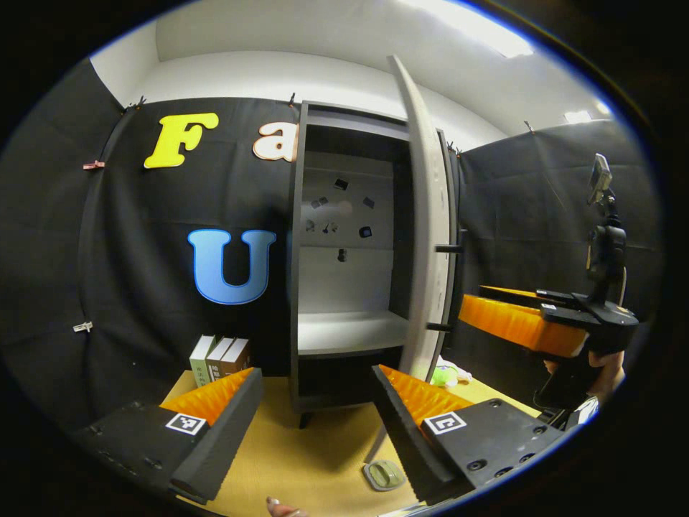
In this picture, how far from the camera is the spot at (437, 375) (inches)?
27 inches
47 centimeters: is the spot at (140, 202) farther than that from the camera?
Yes
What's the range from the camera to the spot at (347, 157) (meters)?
0.76 meters
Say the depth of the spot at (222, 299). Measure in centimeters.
77 centimeters
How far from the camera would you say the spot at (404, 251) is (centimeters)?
76 centimeters
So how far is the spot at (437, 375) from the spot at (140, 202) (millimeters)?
1340 millimeters
